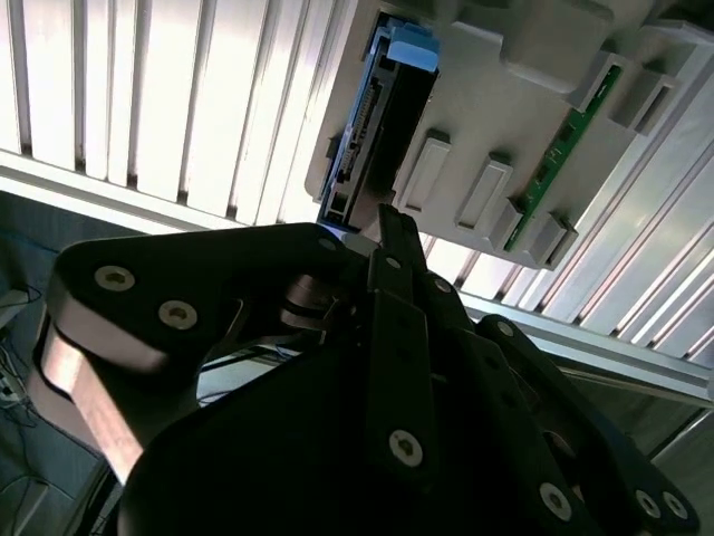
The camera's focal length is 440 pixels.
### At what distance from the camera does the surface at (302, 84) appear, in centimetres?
29.8 centimetres

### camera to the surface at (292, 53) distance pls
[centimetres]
28.8 centimetres

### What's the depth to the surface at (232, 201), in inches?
13.8 inches

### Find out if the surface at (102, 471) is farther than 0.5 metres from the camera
yep

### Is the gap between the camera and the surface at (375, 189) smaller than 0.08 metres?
nope

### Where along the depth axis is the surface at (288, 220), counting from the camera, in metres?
0.355 metres

